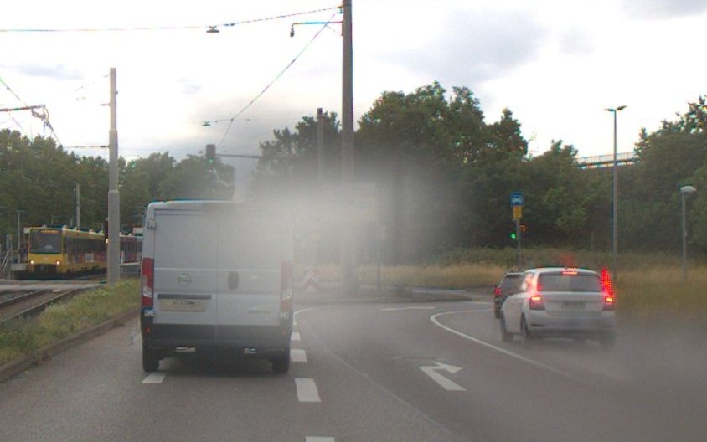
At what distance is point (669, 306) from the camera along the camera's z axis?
3224 centimetres

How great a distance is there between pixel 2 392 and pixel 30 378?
1.68 m

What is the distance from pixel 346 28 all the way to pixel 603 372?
3601 cm

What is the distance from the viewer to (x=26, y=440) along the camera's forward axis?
11.1 metres

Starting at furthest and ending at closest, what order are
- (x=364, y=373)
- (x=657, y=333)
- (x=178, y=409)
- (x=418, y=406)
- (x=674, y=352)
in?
(x=657, y=333)
(x=674, y=352)
(x=364, y=373)
(x=418, y=406)
(x=178, y=409)

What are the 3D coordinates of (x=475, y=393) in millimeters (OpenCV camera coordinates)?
(1446, 1972, 16399)

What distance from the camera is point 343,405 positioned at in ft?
48.2

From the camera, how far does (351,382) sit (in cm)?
1751

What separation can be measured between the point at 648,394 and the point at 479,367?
4.39m

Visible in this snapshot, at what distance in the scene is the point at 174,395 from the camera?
49.5 feet

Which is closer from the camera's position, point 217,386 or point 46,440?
point 46,440

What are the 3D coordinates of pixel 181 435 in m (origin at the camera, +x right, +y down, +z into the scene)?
(-1.50, 1.79, 11.72)

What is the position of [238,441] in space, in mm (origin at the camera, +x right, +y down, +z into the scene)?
(-975, 1784, 11402)

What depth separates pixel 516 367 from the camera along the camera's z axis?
817 inches

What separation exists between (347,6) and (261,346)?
127ft

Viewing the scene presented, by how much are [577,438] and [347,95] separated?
4261cm

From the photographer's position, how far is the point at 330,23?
5480 centimetres

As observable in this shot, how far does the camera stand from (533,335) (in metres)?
25.1

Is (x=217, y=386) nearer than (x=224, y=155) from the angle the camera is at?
Yes

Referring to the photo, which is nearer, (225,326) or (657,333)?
(225,326)

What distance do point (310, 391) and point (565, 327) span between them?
31.3 feet

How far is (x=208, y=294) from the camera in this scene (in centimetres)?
1704

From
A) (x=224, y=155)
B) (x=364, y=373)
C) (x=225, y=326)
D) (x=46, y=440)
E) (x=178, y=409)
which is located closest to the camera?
(x=46, y=440)
